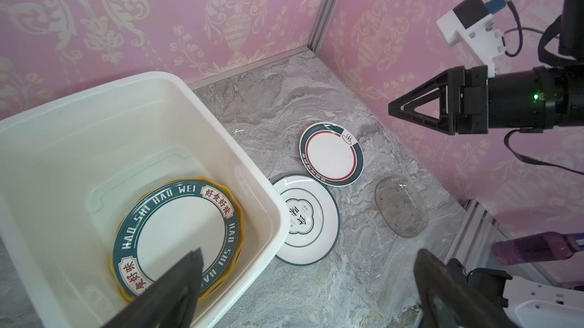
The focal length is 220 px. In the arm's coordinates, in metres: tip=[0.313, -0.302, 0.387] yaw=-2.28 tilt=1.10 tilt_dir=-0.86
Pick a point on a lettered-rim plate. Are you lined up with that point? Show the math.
Lettered-rim plate: at (175, 219)
Where the gripper would land, going straight down: (244, 293)
Offset right in the image ≈ -0.135 m
Offset up in the image ≈ 0.099 m
Image right, in the arm's axes = (cos(yaw), sin(yaw)) = (cos(-2.28), sin(-2.28)) = (-0.651, -0.759)
Image up, in the arm's axes = (-sin(yaw), cos(yaw)) = (0.759, -0.651)
Move = offset right × image right + offset up × image up = -0.135 × (-0.651, -0.759) + 0.099 × (0.759, -0.651) = (0.163, 0.038) m
New position = tip + move = (0.313, -0.302) + (0.163, 0.038) = (0.476, -0.264) m
Length of the move = √(0.163² + 0.038²) = 0.167 m
Lined up (within 0.02 m)? 0.167 ≥ 0.02, so no
